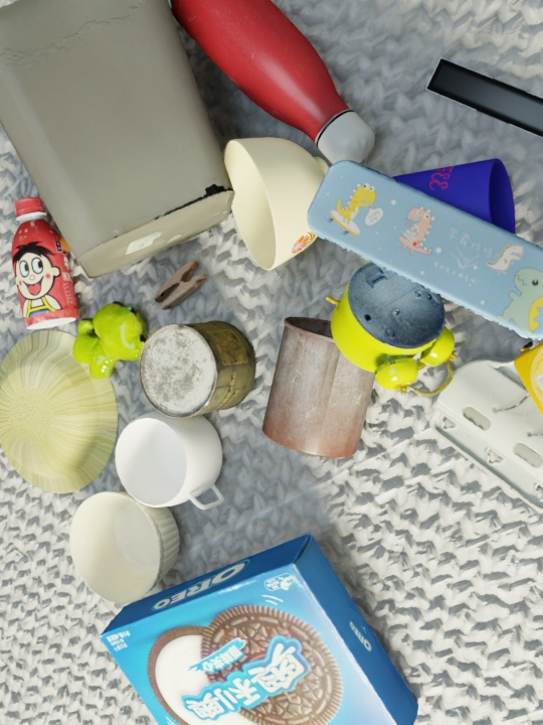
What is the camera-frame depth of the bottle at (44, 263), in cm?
99.7
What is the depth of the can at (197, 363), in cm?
89.1
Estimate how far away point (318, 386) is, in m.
0.779
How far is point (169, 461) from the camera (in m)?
0.881
